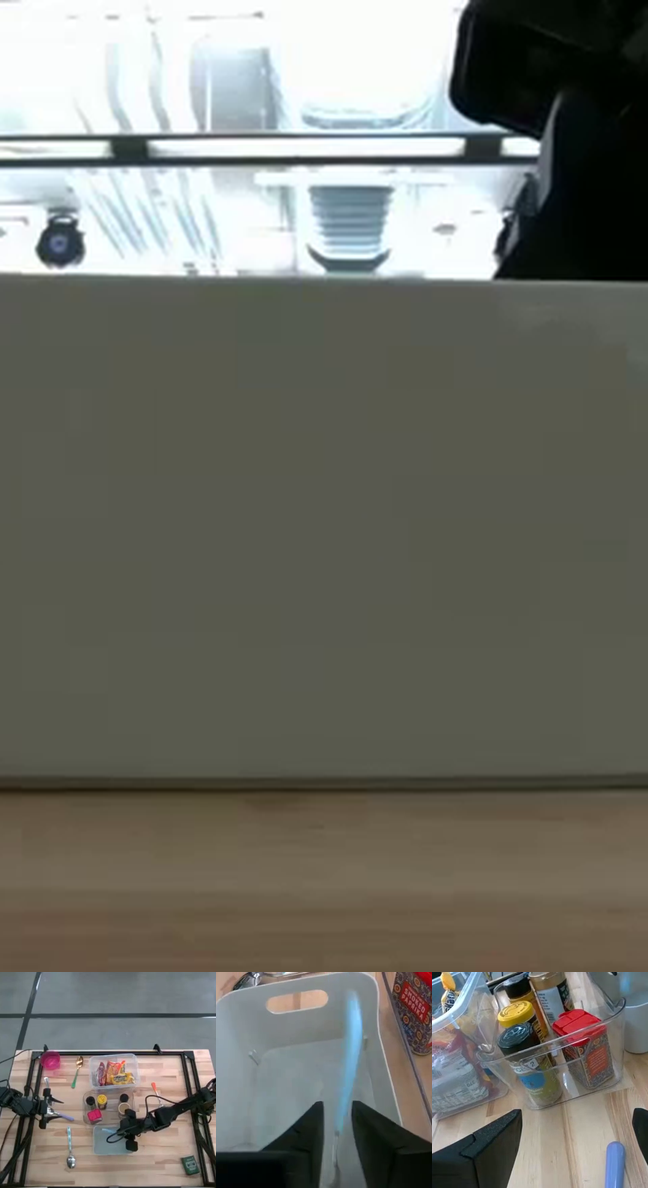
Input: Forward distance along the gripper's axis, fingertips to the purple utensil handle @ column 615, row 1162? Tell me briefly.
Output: 5.4cm along the approach axis.
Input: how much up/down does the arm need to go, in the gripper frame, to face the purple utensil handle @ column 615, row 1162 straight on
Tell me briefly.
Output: Target offset 8.1cm down.
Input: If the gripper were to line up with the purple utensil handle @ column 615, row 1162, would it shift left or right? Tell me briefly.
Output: Right, as far as I can tell.
